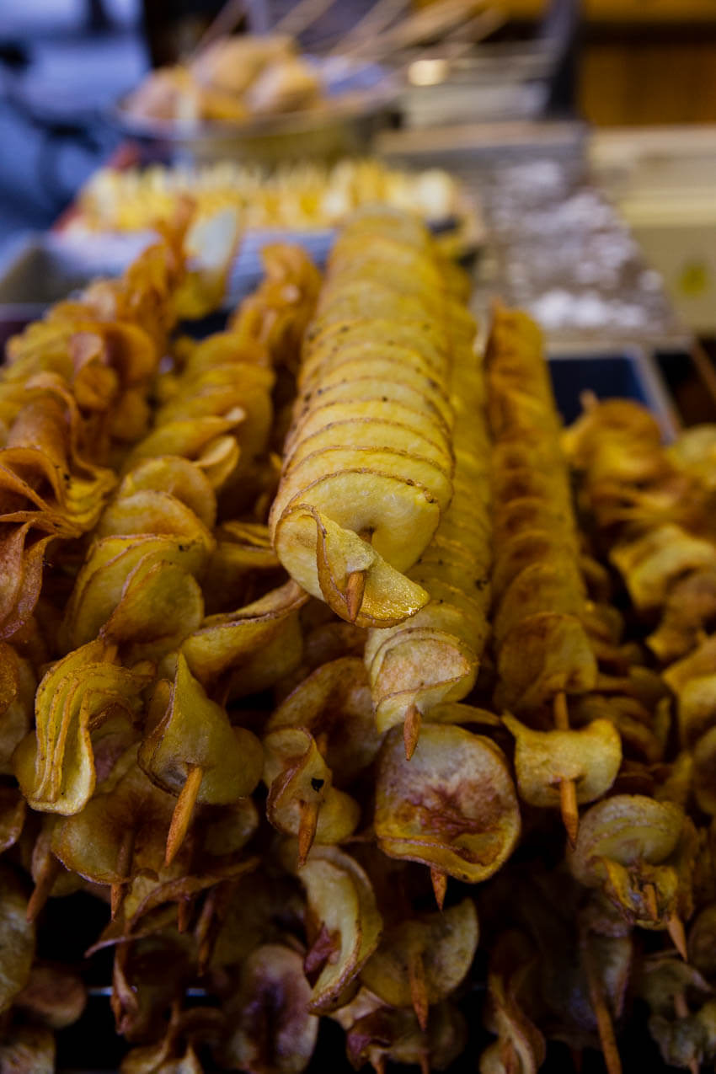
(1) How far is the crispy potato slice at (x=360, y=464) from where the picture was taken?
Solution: 39.4 centimeters
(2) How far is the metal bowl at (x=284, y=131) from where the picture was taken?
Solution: 141.8 centimeters
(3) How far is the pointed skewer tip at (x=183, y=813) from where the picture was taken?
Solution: 39.2 centimeters
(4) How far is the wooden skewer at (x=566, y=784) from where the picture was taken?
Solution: 41.3 centimeters
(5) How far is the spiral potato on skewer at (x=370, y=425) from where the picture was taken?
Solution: 41.3 centimeters
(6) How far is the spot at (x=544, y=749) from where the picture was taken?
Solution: 42.1 centimeters
